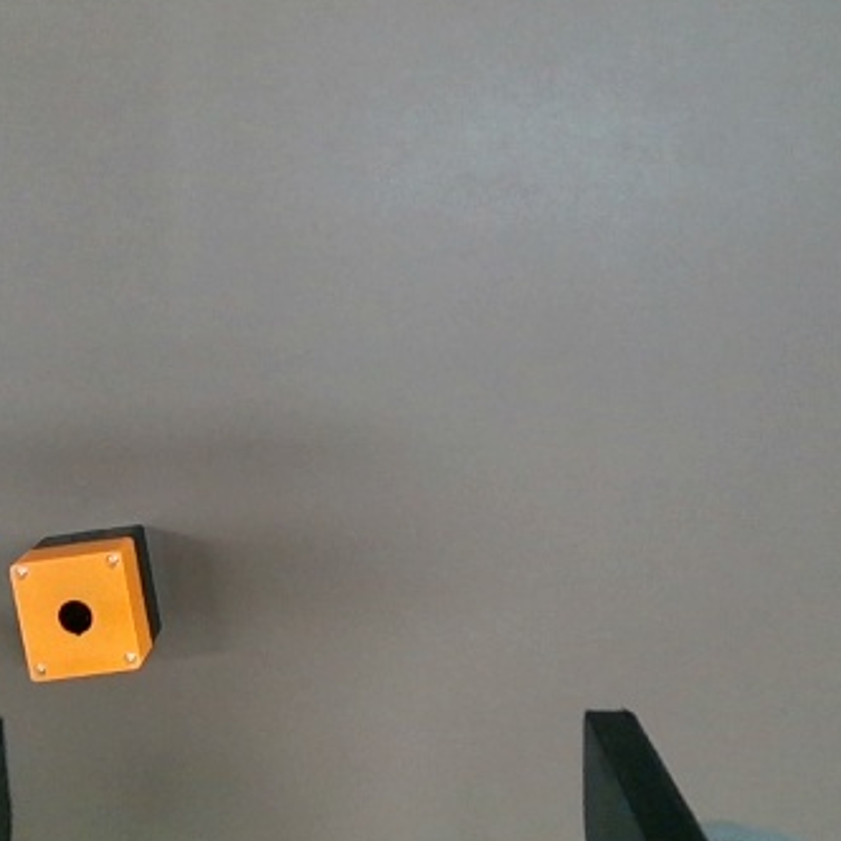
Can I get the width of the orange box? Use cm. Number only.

8.2

